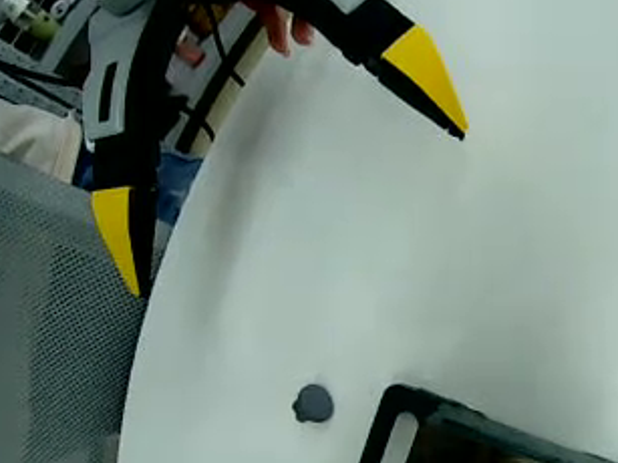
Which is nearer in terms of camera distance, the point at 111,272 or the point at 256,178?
the point at 256,178

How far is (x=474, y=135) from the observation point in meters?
0.204

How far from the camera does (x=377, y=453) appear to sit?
171 millimetres

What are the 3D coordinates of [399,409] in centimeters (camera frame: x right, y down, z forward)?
(3.8, 7.8, 17.2)

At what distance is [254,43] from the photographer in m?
1.541

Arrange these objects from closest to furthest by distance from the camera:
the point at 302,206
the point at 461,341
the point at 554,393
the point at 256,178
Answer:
the point at 554,393
the point at 461,341
the point at 302,206
the point at 256,178

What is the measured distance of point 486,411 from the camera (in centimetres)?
15.8

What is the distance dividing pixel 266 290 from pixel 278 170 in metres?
0.073

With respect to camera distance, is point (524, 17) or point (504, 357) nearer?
point (504, 357)

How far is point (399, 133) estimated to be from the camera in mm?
225

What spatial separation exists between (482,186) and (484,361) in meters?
0.084

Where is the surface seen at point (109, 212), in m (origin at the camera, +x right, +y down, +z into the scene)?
(-0.087, -0.013, 0.171)

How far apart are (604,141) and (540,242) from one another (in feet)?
0.214

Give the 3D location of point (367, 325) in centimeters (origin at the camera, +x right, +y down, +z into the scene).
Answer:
(2.8, 4.5, 19.8)

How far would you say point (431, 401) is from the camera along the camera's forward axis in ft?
0.546

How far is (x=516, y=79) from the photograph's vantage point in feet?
0.670

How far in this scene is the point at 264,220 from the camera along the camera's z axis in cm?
25.0

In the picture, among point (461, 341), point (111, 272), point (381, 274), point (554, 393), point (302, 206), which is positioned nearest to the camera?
point (554, 393)

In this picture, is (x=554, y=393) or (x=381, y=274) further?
(x=381, y=274)

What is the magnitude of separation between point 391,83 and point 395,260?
0.084 metres

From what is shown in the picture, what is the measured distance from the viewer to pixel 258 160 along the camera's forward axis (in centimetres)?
27.0

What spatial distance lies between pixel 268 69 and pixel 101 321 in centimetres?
21.5

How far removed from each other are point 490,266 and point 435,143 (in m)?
0.073
